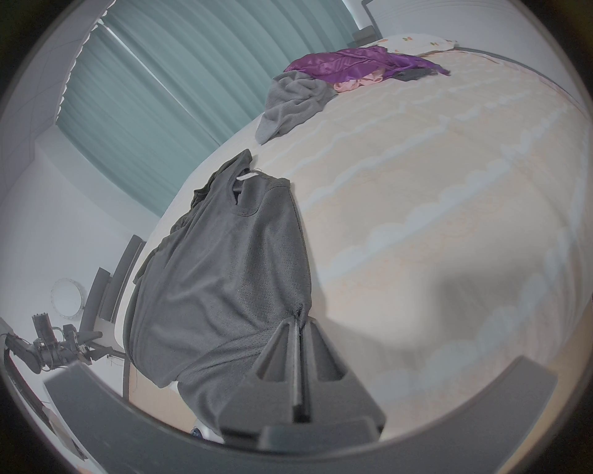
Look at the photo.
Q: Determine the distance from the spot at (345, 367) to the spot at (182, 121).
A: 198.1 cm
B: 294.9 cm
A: A
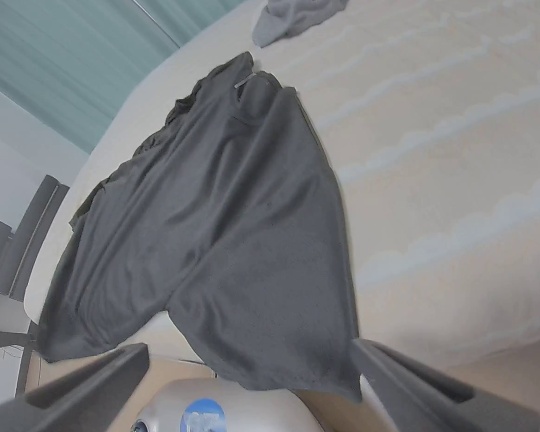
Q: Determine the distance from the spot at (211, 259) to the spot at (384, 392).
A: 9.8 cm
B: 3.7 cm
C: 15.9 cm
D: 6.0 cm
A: C
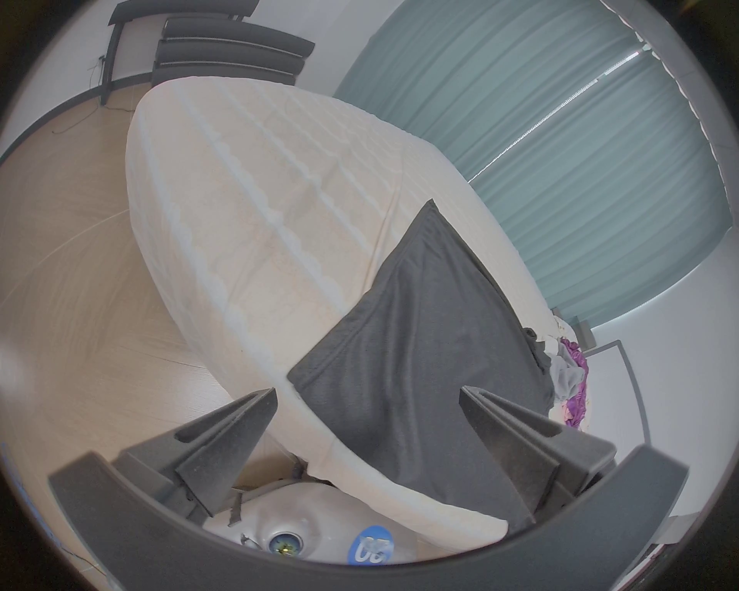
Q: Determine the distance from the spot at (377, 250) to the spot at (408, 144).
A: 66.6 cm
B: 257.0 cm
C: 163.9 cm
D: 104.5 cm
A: A
